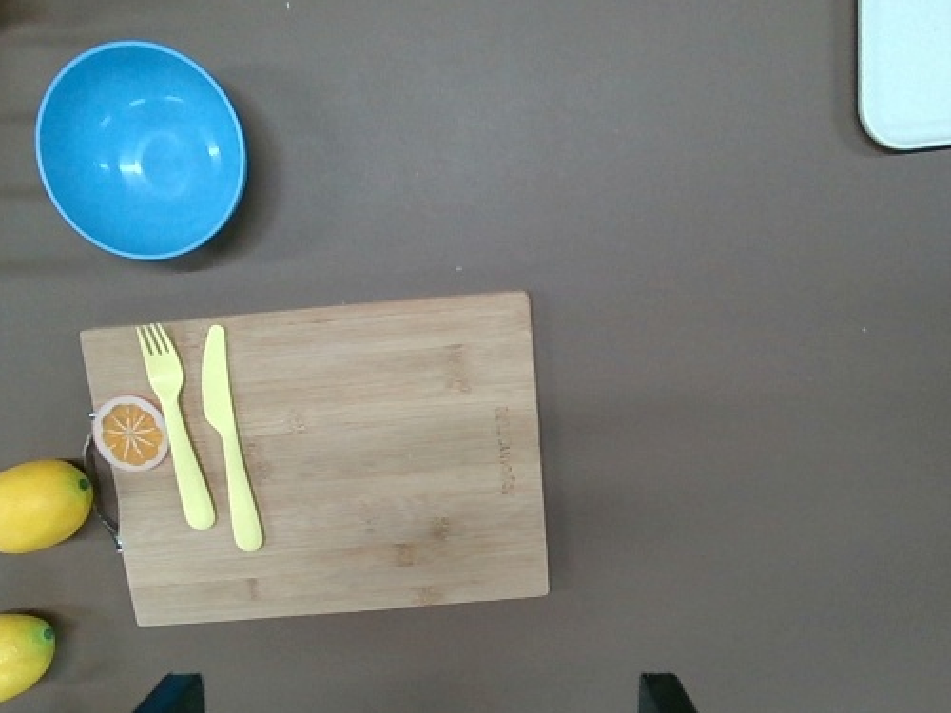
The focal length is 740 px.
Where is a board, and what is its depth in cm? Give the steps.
Position in the image: (368, 451)
Edges: (97, 478), (538, 443)
Size in pixels = √((538 - 97)² + (478 - 443)²) = 442 px
Real size ≈ 34.4 cm
Depth = focal length × real size / size in pixels = 740 × 34.4 / 442 = 57.6 cm
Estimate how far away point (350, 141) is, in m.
0.53
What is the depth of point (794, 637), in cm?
60.5
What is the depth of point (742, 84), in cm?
51.8
